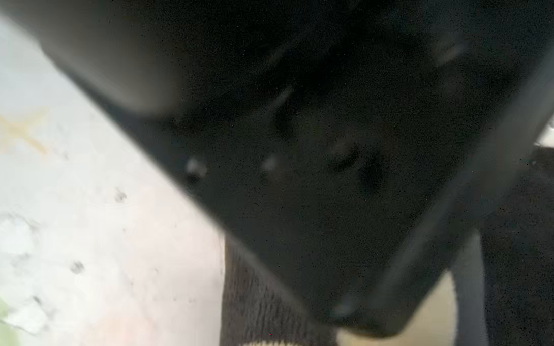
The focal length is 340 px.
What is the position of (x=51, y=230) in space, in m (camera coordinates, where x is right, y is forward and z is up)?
(-0.105, 0.174, -0.027)

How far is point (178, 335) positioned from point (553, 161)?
254 mm

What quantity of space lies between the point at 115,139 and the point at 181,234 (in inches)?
2.37

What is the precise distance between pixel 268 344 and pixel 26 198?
143 millimetres

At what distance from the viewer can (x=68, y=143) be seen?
0.193 meters

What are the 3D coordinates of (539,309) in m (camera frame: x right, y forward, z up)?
(0.151, 0.172, -0.072)

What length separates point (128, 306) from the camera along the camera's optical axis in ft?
0.541

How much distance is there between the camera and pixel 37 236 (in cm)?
17.2

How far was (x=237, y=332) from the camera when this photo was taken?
0.359 ft

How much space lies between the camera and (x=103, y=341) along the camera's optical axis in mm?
158

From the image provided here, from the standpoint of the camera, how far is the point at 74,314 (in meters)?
0.161

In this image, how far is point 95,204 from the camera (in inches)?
7.16

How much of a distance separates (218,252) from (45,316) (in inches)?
3.07

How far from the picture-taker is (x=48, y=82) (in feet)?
0.671

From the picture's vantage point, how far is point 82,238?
6.87 inches

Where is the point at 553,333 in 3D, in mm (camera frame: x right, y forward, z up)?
(157, 166, -84)

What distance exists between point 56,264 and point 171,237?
0.050m
